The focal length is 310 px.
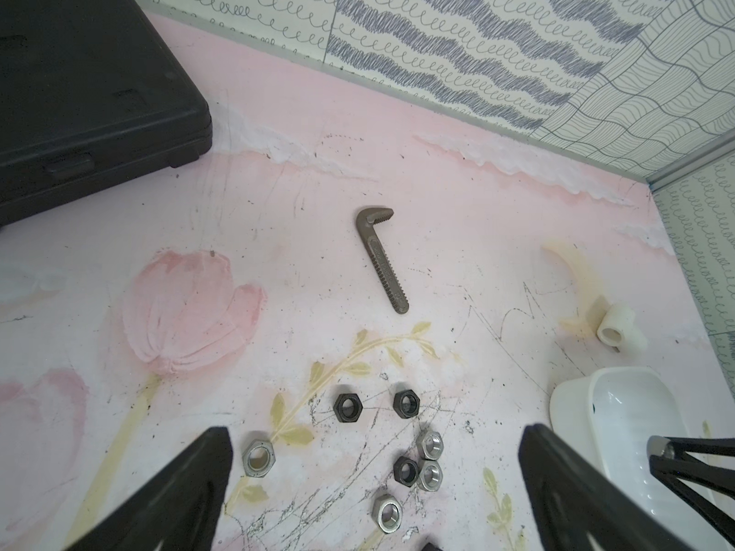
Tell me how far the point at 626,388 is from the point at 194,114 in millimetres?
628

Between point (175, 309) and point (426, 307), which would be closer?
point (175, 309)

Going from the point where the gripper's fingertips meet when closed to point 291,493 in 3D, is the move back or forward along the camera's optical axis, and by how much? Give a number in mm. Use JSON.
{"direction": "forward", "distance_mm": 189}

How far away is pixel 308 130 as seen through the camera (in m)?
0.433

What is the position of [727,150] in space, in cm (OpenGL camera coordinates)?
(77.5, 25.1, -63.1)

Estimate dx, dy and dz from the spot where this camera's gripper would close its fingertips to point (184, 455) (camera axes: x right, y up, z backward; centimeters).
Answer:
(-5.0, 0.6, 1.5)

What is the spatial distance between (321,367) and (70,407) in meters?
0.203

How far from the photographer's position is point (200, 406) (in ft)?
0.935

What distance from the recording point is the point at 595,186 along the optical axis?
0.644 metres

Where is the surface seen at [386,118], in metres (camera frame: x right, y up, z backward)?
(0.031, 0.239, -0.495)

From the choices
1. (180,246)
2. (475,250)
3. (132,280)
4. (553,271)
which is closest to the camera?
(132,280)

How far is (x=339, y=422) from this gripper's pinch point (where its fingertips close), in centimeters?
24.2

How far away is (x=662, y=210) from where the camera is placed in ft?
2.441

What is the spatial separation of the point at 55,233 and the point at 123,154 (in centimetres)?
9.2

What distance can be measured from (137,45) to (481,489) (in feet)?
1.834

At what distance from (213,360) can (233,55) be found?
1.277ft

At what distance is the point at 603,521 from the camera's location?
6.4cm

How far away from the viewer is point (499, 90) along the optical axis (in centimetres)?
54.1

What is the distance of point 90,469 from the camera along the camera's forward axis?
24.9 cm

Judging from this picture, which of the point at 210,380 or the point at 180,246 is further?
the point at 180,246

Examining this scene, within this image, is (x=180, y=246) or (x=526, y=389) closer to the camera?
(x=180, y=246)

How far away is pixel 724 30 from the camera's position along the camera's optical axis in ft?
1.496

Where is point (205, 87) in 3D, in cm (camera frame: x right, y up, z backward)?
(-20.8, 22.7, -40.0)

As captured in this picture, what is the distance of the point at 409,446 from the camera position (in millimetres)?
333

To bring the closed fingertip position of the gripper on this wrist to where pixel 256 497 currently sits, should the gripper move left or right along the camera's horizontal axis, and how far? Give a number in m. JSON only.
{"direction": "left", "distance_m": 0.100}

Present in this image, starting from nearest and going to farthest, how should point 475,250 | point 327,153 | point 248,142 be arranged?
1. point 248,142
2. point 327,153
3. point 475,250

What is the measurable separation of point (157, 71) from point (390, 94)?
34.2 centimetres
